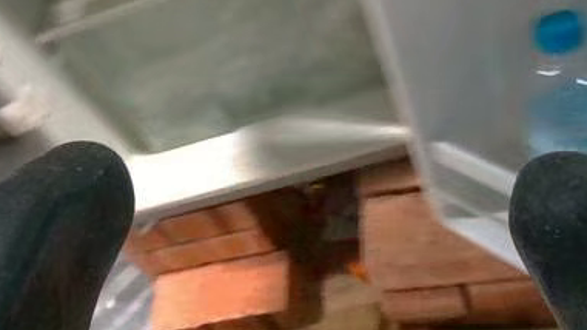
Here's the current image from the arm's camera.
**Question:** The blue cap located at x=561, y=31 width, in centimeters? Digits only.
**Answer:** 3.0

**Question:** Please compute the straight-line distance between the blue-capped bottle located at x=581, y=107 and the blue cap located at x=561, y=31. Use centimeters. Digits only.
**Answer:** 5.2

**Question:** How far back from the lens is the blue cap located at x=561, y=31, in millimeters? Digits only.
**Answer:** 382

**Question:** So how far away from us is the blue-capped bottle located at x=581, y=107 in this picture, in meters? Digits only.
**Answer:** 0.399

